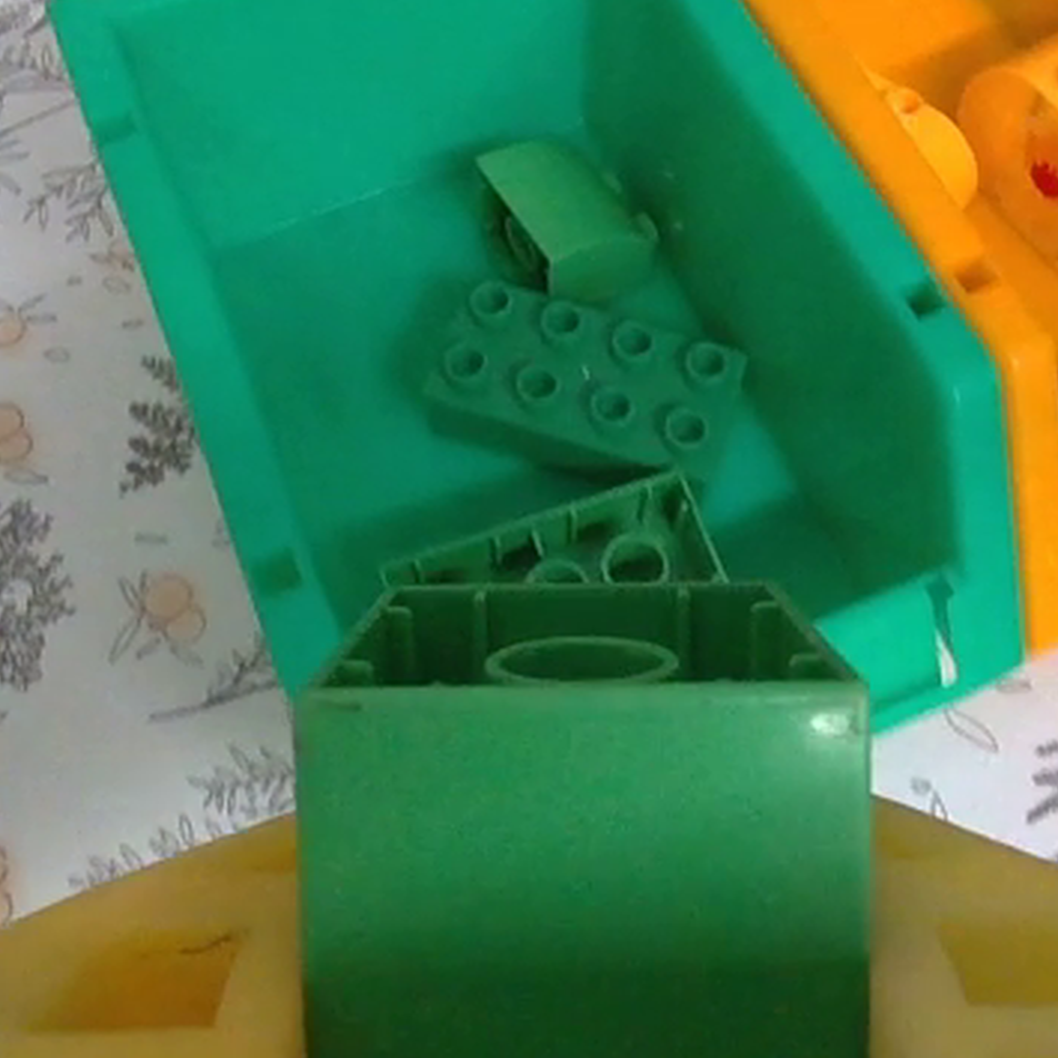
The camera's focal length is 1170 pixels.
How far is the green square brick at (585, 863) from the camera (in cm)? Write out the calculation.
Real size: about 3.1 cm
Endpoints: (303, 863), (871, 863)
Size in the image = 871 - 303 = 568 px
Depth = focal length * real size / size in the image = 1170 * 3.1 / 568 = 6.4 cm
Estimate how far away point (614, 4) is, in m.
0.25
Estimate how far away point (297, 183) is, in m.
0.27
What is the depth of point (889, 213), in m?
0.20
